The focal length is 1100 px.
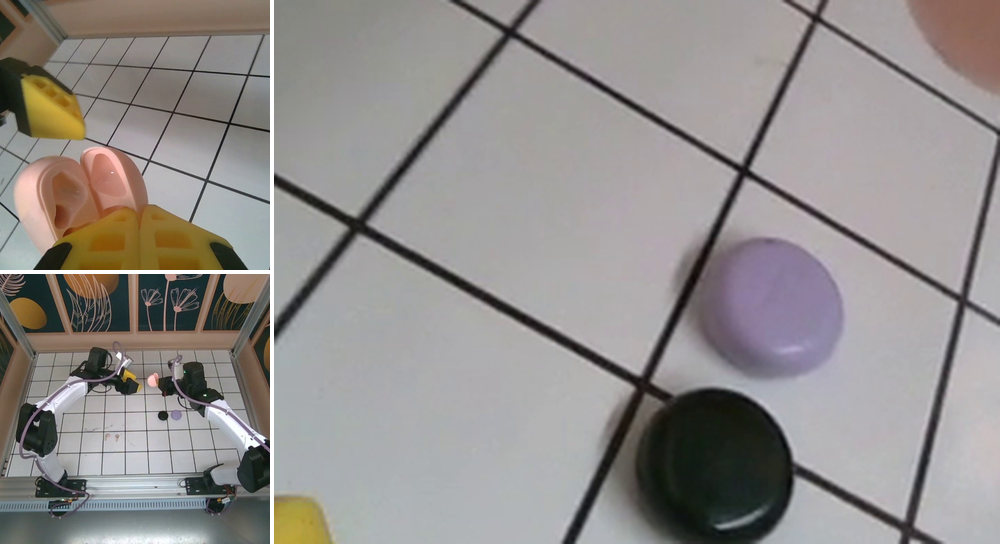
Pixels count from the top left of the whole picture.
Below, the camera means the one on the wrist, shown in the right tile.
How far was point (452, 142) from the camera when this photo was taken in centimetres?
37.4

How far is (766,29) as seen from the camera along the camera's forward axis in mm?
454

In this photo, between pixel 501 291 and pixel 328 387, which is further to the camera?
pixel 501 291

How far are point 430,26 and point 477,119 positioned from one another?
0.135ft

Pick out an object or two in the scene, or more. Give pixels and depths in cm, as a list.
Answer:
- black case (717, 465): 32.9 cm

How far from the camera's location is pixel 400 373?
1.085 feet

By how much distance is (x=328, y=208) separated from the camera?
348 millimetres

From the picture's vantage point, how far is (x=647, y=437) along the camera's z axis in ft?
1.087

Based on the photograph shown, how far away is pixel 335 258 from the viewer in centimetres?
34.1

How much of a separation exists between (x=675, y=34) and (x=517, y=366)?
15.9 centimetres

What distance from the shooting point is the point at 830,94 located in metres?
0.447

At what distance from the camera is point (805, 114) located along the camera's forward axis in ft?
1.433

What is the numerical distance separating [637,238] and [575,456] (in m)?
0.081

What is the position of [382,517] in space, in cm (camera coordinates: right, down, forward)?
(-6.6, 6.4, 31.1)

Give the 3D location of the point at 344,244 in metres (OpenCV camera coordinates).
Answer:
(-0.086, -0.009, 0.344)

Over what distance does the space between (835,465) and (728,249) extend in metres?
0.084

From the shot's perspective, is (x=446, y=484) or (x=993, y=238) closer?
(x=446, y=484)

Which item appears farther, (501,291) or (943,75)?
(943,75)
